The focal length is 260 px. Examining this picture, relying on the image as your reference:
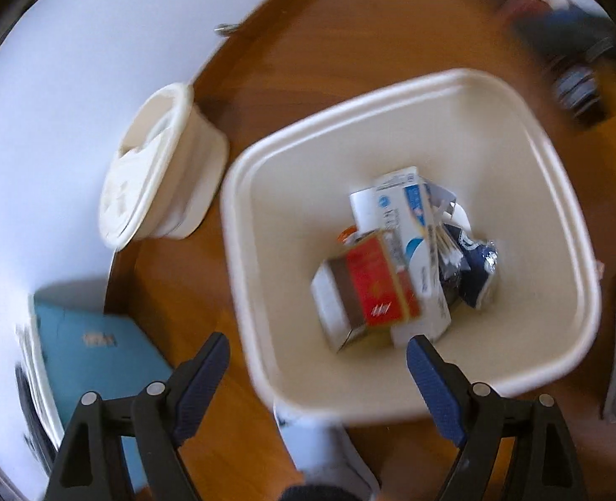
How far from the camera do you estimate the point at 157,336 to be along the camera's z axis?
25.21 inches

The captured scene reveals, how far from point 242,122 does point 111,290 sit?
2.158ft

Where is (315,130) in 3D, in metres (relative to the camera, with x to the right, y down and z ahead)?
(0.006, -0.106, 0.214)

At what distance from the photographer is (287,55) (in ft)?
2.023

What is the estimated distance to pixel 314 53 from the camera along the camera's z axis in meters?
0.577

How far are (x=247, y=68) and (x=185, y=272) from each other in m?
0.662

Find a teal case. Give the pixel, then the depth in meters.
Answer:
[98, 353], 0.417 meters

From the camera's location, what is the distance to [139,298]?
70.3cm

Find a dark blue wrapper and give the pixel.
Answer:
(475, 269)

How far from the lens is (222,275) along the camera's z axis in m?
0.562

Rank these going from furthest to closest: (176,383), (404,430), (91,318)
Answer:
1. (91,318)
2. (404,430)
3. (176,383)

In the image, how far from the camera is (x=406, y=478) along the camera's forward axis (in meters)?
0.325

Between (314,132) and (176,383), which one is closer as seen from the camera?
(176,383)

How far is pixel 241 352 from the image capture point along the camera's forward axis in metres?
0.514

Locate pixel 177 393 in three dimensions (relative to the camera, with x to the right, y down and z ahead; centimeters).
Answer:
(-4.1, 4.3, 6.4)

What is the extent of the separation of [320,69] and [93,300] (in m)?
0.957

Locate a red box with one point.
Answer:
(370,277)

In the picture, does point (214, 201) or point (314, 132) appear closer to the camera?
point (314, 132)

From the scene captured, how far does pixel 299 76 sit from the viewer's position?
58.3cm

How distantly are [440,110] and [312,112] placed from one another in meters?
0.419

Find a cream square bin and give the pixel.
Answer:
(567,219)
